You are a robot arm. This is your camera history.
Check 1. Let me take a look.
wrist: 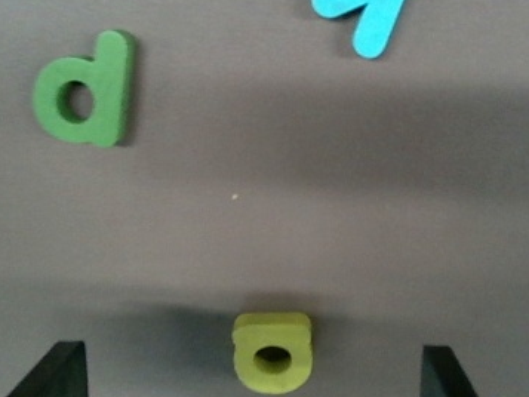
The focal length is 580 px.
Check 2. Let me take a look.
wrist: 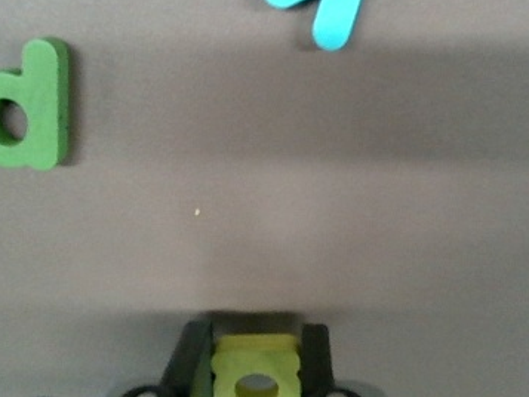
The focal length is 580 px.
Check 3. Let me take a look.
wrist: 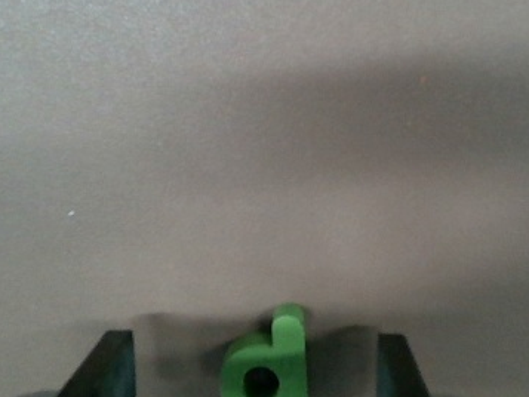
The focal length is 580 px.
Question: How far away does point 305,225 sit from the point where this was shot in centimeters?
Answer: 15.6 cm

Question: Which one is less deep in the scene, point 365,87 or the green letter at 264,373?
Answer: point 365,87

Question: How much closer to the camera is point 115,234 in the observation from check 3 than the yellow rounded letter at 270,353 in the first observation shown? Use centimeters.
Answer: 2.5 cm

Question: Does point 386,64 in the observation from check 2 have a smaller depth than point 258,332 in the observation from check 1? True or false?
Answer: true

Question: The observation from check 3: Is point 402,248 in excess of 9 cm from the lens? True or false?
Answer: true

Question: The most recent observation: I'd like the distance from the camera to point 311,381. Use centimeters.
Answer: 16.8 cm

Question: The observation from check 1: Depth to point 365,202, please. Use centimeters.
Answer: 17.0 cm

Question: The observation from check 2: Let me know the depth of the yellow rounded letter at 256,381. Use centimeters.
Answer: 16.9 cm

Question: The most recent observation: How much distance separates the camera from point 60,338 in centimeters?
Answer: 17.4 cm

